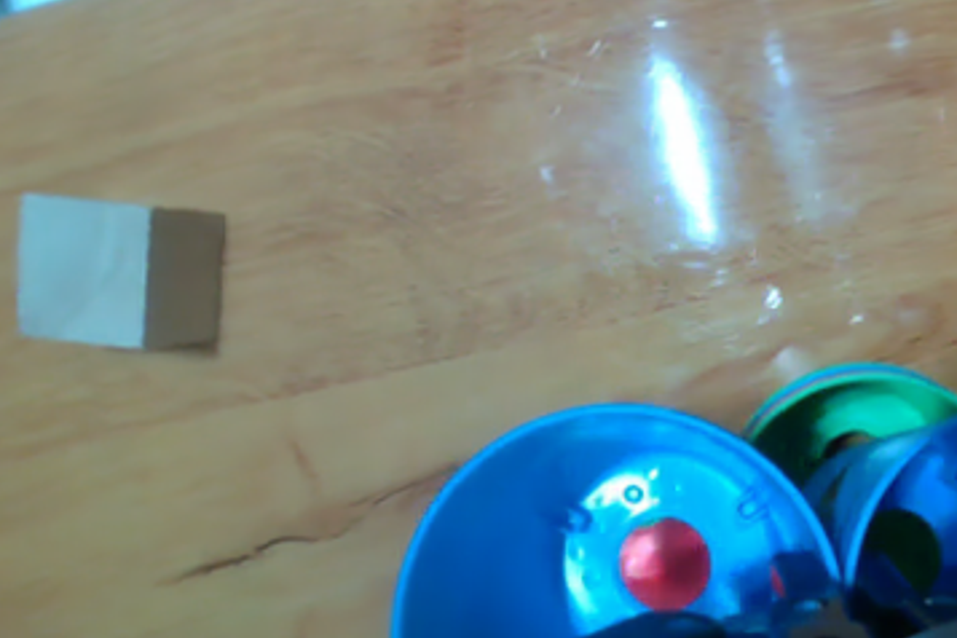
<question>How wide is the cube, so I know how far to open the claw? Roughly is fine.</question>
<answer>0.05 meters</answer>
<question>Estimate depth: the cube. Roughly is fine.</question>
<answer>0.41 meters</answer>
